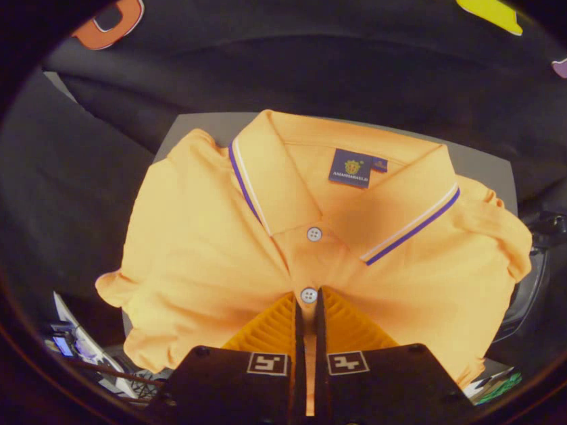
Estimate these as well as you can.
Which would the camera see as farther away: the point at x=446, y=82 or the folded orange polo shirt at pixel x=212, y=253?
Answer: Of the point at x=446, y=82 and the folded orange polo shirt at pixel x=212, y=253, the one farther from the camera is the point at x=446, y=82.
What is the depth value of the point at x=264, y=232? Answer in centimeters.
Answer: From the viewpoint of this photo, the point at x=264, y=232 is 14.6 centimeters away.
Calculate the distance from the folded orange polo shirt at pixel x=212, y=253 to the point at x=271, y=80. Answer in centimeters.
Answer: A string stretched from the folded orange polo shirt at pixel x=212, y=253 to the point at x=271, y=80 would measure 53.8 centimeters.
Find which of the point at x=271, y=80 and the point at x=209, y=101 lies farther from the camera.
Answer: Between the point at x=271, y=80 and the point at x=209, y=101, the object deeper in the scene is the point at x=209, y=101.
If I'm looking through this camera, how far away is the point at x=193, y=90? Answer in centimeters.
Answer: In camera coordinates, the point at x=193, y=90 has a depth of 52.3 centimeters.
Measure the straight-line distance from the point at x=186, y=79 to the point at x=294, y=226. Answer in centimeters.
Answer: The actual distance between the point at x=186, y=79 and the point at x=294, y=226 is close to 63.1 centimeters.
